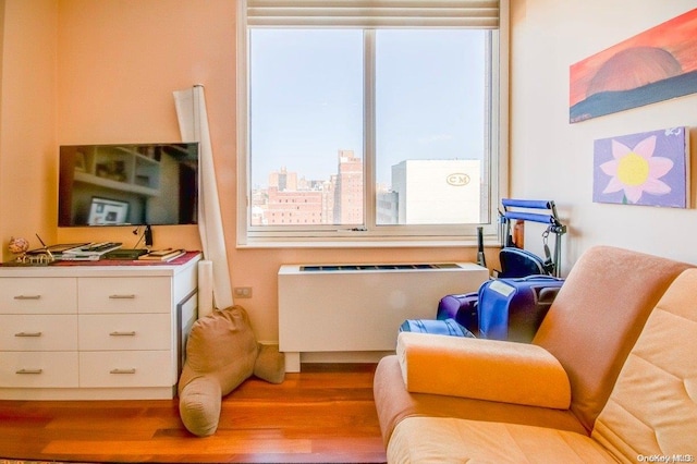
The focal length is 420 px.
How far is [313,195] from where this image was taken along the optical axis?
10.1ft

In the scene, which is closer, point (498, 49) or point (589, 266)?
point (589, 266)

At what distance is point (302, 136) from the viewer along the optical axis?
10.0ft

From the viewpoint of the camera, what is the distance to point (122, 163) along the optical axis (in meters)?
2.67

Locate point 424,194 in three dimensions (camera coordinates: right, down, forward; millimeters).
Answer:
(559, -278, 3100)

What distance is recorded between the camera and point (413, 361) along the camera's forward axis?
59.2 inches

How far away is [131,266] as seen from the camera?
2.33 m

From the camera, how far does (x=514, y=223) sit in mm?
2920

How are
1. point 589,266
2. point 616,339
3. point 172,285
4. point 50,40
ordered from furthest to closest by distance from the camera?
point 50,40, point 172,285, point 589,266, point 616,339

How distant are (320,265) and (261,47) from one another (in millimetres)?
1618

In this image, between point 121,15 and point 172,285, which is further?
point 121,15

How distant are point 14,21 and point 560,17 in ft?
10.4

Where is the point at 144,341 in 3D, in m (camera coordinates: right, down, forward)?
(-1.12, 0.60, 2.31)

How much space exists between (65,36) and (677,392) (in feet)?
12.2

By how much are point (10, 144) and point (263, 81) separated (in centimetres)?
158

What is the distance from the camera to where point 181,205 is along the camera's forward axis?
8.88 ft

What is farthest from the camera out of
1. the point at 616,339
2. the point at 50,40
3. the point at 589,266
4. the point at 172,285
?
the point at 50,40

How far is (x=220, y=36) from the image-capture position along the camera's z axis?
2846mm

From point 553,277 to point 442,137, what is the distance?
4.41ft

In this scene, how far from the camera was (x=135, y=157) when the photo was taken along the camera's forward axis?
2.67 metres

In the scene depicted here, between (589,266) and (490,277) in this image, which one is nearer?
(589,266)

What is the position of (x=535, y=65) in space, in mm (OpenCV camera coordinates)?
(1188, -1057, 2668)

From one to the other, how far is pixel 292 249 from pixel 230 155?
77 centimetres
